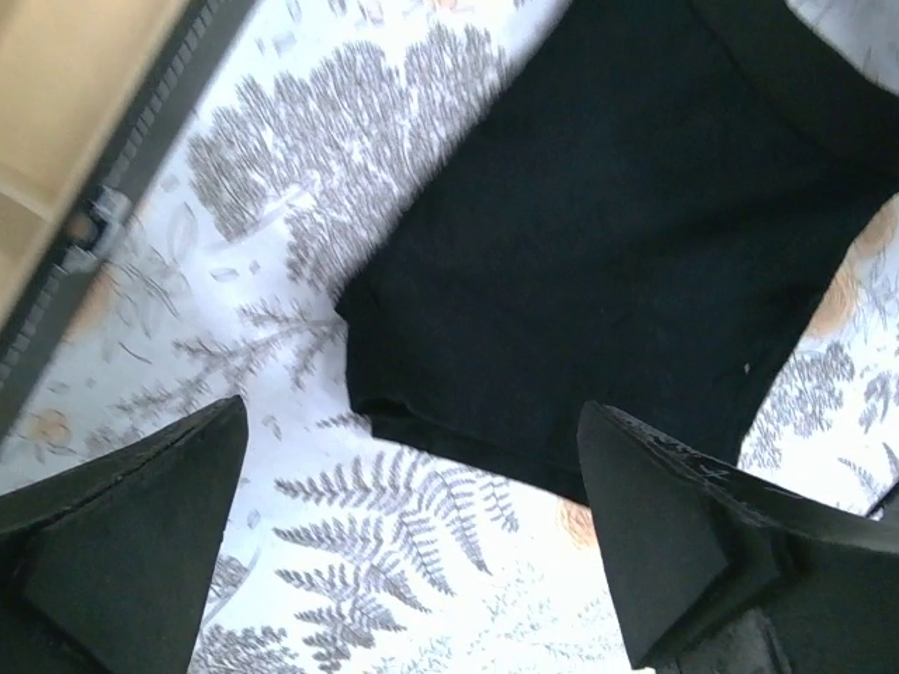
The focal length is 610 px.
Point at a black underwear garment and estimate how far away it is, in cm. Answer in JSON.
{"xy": [603, 266], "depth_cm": 24.5}
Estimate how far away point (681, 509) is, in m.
0.091
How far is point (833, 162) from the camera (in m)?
0.260
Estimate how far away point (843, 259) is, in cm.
26.5
